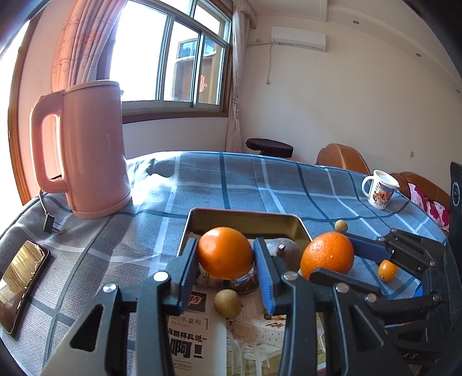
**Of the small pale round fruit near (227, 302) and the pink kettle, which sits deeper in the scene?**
the pink kettle

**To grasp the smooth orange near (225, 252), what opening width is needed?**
approximately 1.3 inches

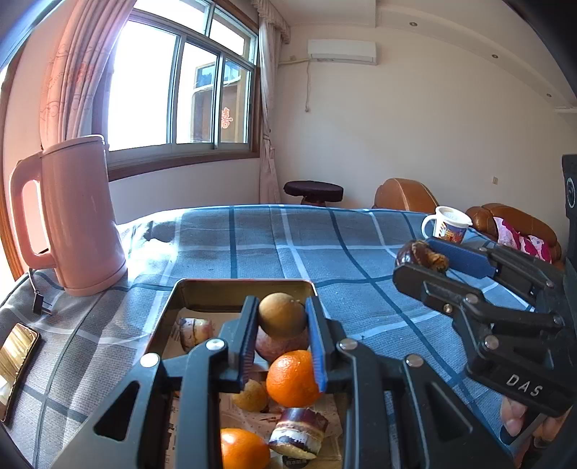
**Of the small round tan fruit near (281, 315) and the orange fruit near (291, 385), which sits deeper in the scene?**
the orange fruit

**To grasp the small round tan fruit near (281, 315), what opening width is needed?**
approximately 0.9 inches

